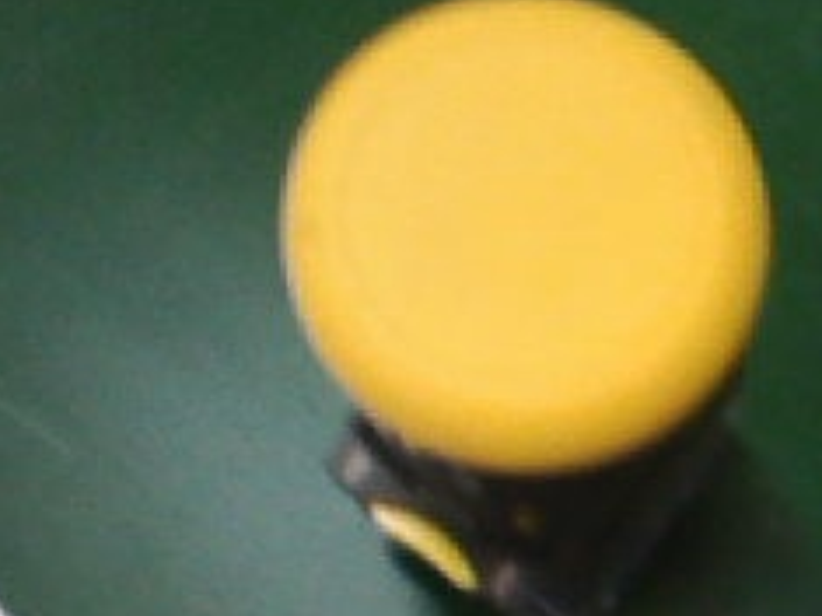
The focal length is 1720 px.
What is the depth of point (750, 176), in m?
0.12
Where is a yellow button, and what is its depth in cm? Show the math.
Location: (526, 225)
Opposite edges: (285, 232), (767, 232)
Size in the image = 767 - 285 = 482 px
Actual size ≈ 3.3 cm
Distance = focal length · actual size / size in the image = 1720 · 3.3 / 482 = 11.8 cm
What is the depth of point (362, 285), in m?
0.12
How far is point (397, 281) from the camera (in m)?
0.12
